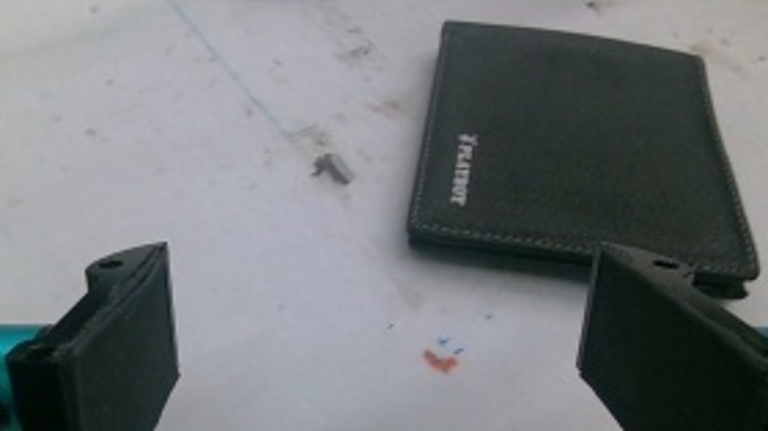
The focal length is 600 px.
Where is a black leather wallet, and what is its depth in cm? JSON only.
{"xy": [574, 160], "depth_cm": 19.1}
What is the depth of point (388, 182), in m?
0.205
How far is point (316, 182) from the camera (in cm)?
20.5
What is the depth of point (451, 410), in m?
0.154
